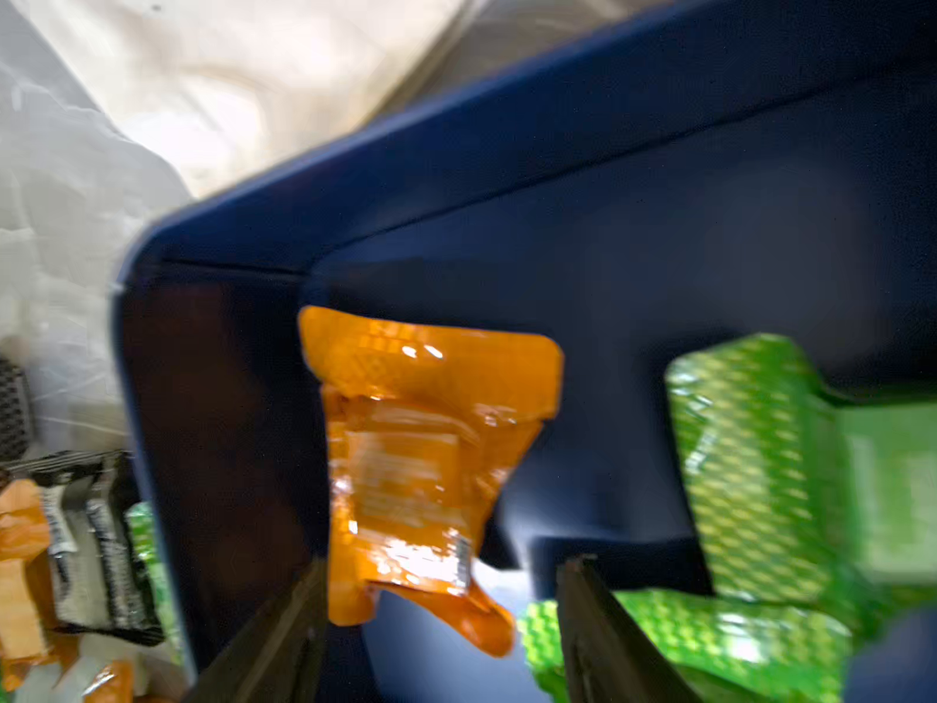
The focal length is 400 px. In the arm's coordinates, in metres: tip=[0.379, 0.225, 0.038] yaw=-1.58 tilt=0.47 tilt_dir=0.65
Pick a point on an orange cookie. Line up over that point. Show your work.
Orange cookie: pixel (409, 451)
Where the gripper would land: (441, 560)
Error right in the picture: about -0.009 m
Error up in the picture: about 0.026 m
Picture right, in the arm's axes = (cos(yaw), sin(yaw)) = (cos(-1.58), sin(-1.58)) = (-0.009, -1.000)
Picture up, in the arm's axes = (-sin(yaw), cos(yaw)) = (1.000, -0.009)
Move = error right * picture right + error up * picture up = -0.009 * (-0.009, -1.000) + 0.026 * (1.000, -0.009) = (0.026, 0.009) m
New position = tip + move = (0.379, 0.225) + (0.026, 0.009) = (0.405, 0.234) m
Length of the move = sqrt(0.026^2 + 0.009^2) = 0.028 m
Lined up already (within 0.02 m)? 0.028 >= 0.02, so no
